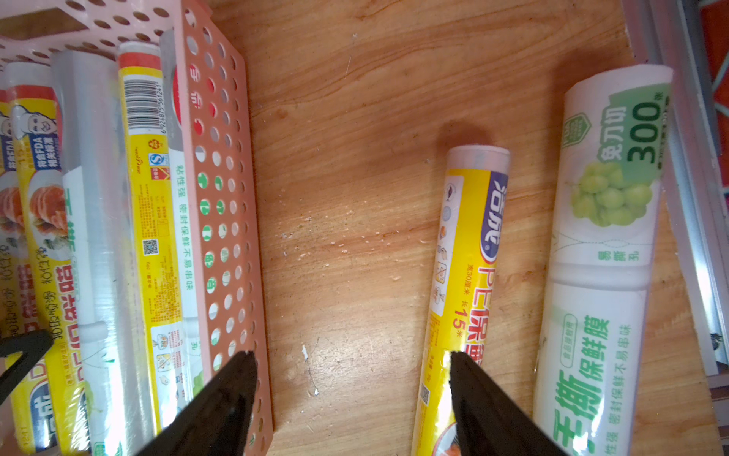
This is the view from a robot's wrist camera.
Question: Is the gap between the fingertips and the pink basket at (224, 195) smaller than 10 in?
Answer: yes

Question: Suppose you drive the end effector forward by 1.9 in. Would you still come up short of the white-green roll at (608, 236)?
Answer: yes

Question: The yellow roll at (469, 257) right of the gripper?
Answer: yes

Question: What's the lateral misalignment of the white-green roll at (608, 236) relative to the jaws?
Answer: right: 5.7 in

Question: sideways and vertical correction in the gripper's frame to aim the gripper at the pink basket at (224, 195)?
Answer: left: 3.6 in, up: 1.1 in

